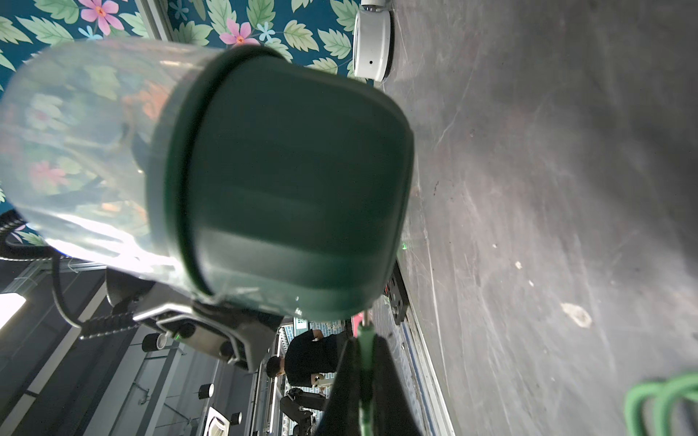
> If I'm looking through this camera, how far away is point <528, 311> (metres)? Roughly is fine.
0.14
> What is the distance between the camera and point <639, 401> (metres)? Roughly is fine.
0.09
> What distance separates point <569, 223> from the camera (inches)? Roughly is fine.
4
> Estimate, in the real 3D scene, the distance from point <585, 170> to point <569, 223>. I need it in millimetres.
23
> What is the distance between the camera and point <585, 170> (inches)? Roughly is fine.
4
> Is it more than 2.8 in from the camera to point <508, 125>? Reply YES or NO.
YES
